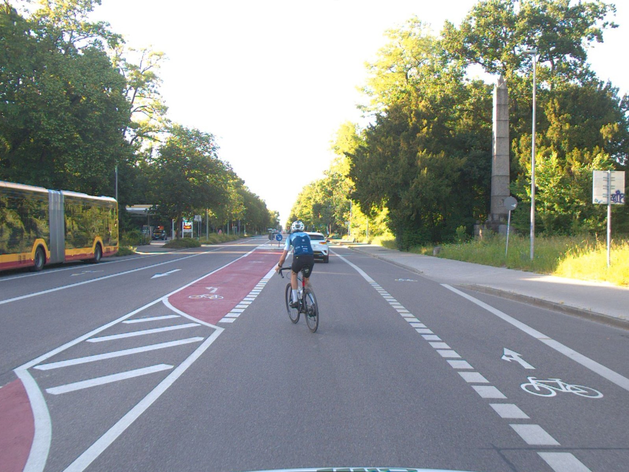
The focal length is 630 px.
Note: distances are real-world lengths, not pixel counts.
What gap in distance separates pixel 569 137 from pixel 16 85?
35889mm

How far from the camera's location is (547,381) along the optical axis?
690 centimetres

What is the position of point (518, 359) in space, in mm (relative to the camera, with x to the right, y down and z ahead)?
(2644, 1521, 8145)

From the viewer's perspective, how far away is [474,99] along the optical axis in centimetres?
4607

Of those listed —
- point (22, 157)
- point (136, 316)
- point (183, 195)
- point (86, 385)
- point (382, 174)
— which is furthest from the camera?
point (183, 195)

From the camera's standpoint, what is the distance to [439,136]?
4829 centimetres

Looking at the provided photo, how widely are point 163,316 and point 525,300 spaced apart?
912 centimetres

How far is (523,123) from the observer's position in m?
44.8

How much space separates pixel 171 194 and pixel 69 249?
106ft

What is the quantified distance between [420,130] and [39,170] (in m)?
26.2

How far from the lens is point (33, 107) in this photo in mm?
36326

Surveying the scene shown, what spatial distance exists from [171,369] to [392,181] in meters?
38.2

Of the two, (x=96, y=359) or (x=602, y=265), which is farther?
(x=602, y=265)

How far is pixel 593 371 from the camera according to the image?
24.3ft

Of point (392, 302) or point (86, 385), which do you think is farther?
point (392, 302)

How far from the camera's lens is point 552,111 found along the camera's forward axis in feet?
142

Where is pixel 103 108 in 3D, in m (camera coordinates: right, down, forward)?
(-12.26, -7.06, 37.25)

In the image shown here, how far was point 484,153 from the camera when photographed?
155ft

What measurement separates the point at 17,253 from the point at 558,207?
103 feet

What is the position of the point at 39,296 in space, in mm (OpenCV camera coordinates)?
(-6473, 1357, 15177)

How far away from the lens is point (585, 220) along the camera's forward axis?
39.6 meters

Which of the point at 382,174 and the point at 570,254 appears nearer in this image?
the point at 570,254

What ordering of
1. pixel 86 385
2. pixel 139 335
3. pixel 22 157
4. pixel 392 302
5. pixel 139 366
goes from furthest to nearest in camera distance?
1. pixel 22 157
2. pixel 392 302
3. pixel 139 335
4. pixel 139 366
5. pixel 86 385
